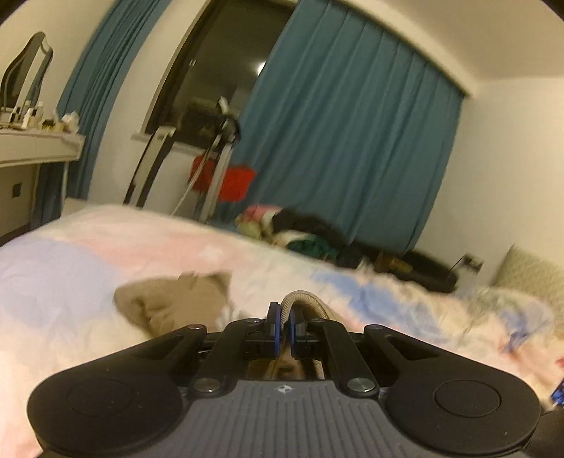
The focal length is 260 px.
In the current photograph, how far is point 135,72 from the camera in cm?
133.4

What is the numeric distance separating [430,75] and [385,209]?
1.34 m

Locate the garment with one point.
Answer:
(303, 298)

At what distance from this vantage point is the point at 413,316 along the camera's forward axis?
0.69 meters

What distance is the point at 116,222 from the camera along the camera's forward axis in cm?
52.1

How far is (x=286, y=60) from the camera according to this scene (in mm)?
1452

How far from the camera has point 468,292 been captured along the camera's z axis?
1.10 m

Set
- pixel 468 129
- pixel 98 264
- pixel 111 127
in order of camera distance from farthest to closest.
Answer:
pixel 468 129
pixel 111 127
pixel 98 264

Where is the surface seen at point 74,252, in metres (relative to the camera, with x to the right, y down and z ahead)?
(-0.363, 0.011, 0.347)

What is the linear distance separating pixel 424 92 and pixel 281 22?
52.03 inches

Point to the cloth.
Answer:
(176, 299)

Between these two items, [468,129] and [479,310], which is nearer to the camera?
[479,310]

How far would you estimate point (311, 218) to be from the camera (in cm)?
148.0

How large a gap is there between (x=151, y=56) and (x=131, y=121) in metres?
0.51

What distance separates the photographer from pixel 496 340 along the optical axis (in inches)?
24.99

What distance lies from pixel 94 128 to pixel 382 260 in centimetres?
221.6

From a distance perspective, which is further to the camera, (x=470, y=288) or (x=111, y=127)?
(x=111, y=127)

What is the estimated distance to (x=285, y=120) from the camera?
1630 mm

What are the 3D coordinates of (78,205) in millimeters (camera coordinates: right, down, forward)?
(-1194, -233, 1161)
